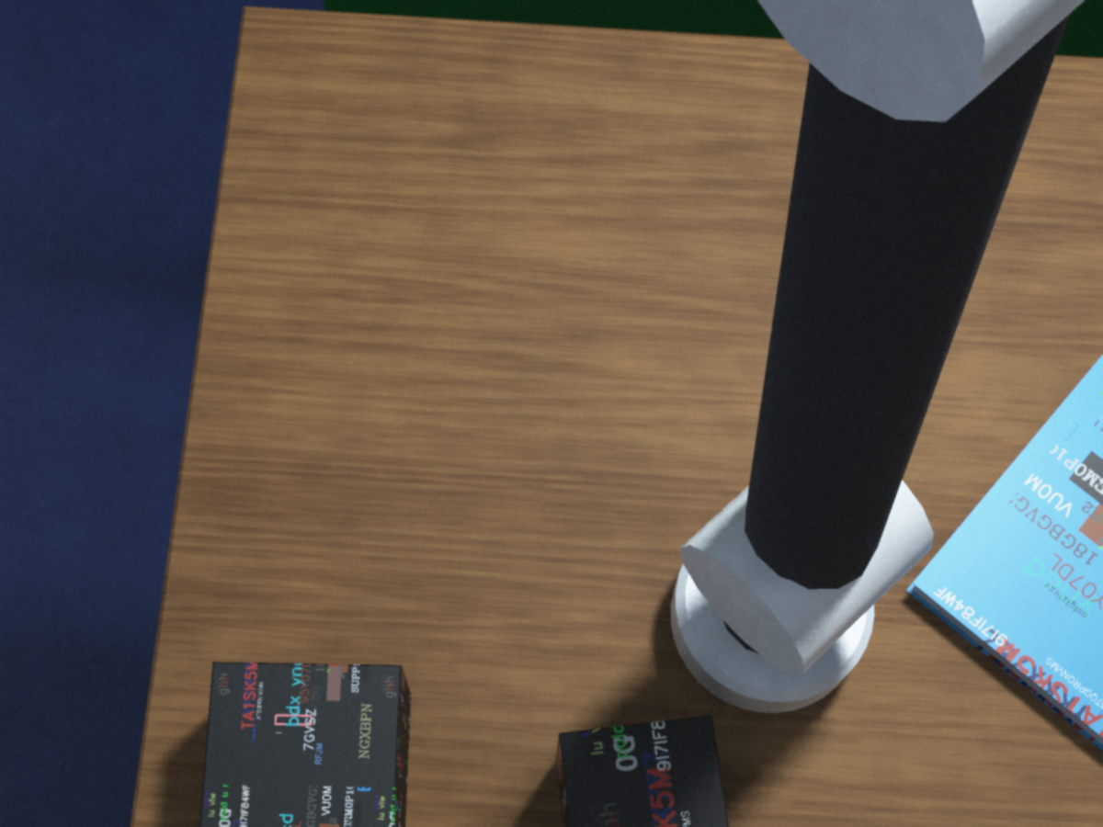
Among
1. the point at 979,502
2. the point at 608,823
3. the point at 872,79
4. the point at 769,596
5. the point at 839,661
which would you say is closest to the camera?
the point at 872,79

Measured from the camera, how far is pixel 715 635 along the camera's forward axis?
2.510 ft

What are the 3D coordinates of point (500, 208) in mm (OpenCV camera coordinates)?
(-25, -101, 871)

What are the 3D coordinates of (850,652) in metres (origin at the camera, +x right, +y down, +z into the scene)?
(0.130, 0.104, 0.763)

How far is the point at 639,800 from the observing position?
0.70 metres

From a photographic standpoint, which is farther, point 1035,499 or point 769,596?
point 1035,499

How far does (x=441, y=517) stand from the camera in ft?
2.68

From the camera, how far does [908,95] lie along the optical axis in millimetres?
333

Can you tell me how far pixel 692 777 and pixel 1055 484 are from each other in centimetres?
23.5

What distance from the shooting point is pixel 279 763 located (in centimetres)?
71.2

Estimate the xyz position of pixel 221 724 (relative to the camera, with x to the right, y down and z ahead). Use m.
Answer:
(-0.134, 0.127, 0.717)

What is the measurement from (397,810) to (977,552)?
0.939ft

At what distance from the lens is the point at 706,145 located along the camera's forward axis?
884mm

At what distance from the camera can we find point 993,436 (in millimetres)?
835

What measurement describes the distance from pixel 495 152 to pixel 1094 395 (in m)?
0.31

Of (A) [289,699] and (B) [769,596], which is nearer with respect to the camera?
(B) [769,596]

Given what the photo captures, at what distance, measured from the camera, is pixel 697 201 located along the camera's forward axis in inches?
34.39

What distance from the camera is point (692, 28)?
1254mm

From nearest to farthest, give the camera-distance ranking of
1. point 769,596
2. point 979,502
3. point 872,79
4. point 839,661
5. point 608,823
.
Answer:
1. point 872,79
2. point 769,596
3. point 608,823
4. point 839,661
5. point 979,502

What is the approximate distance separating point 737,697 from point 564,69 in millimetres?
334

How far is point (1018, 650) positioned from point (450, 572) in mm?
257

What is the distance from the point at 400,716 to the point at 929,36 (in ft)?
1.55

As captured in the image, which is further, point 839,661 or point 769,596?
point 839,661
